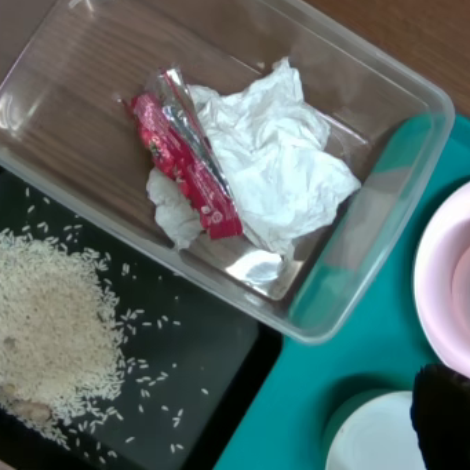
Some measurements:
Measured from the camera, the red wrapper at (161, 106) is 32 centimetres away.
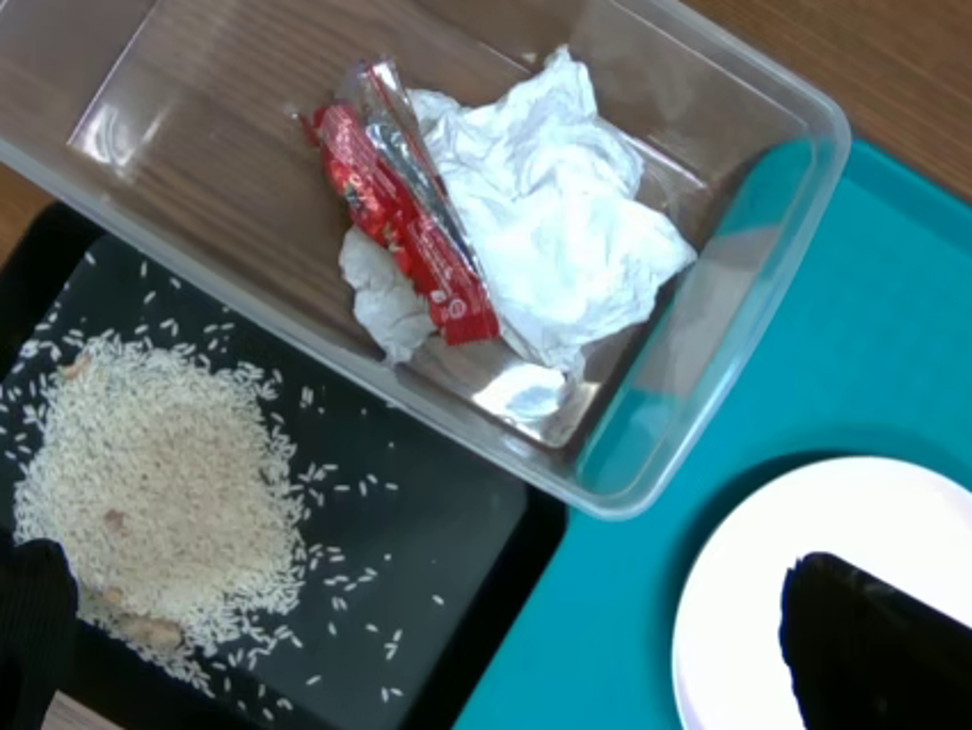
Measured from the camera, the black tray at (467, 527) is 36 centimetres away.
